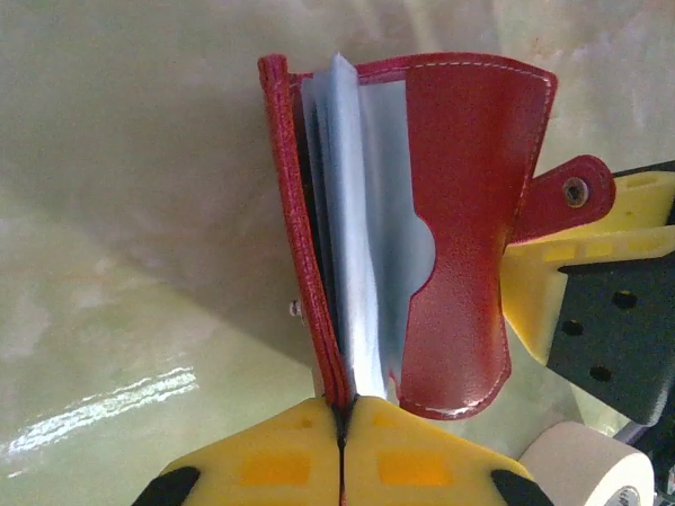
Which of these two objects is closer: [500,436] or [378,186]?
[378,186]

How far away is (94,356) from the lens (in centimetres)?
10.7

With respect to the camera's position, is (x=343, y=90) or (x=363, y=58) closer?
(x=343, y=90)

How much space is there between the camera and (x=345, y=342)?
0.298 feet

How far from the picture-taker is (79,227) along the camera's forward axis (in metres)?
0.102

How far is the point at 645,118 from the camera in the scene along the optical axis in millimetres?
255

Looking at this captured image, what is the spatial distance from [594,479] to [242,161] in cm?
22.0

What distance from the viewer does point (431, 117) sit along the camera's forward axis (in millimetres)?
118

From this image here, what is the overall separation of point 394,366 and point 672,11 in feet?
0.901

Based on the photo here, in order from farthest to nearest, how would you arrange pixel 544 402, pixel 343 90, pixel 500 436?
pixel 544 402 > pixel 500 436 > pixel 343 90

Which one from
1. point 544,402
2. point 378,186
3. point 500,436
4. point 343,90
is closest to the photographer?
point 343,90

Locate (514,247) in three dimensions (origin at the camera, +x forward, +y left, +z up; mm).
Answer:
(143, -57, 2)

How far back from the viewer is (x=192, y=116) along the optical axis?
0.368 ft

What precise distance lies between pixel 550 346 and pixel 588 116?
0.455 ft

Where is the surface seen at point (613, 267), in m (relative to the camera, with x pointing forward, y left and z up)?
(0.120, -0.076, -0.004)

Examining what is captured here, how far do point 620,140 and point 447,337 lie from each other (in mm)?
189

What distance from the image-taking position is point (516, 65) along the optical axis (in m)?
0.122

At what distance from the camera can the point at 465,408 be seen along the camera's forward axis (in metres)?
0.133

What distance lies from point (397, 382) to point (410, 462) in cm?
6.0

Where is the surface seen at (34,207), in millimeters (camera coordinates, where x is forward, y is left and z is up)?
(96, 66, 10)

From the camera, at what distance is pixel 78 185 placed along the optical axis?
0.100 meters

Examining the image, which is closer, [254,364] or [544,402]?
[254,364]
